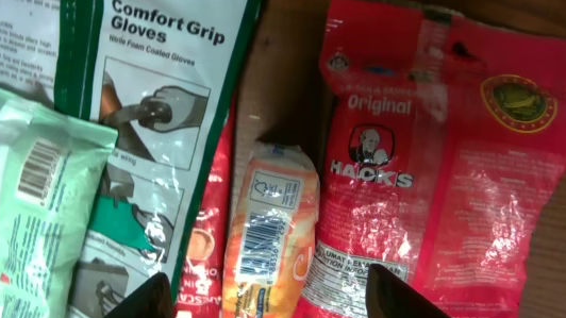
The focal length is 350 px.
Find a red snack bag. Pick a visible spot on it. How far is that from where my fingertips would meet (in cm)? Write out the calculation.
Where the fingertips would meet: at (259, 299), depth ≈ 9.5 cm
Red snack bag: at (468, 96), depth ≈ 13.4 cm
Ahead = object depth − fingertip depth = 13.4 − 9.5 = 3.9 cm
Right of the fingertips ≈ 8.1 cm
Down from the fingertips ≈ -6.5 cm
Distance = √(ahead² + right² + down²) = √(3.9² + 8.1² + (-6.5)²) = 11.1 cm
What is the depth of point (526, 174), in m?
0.131
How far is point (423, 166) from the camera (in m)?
0.132
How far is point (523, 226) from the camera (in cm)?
13.5
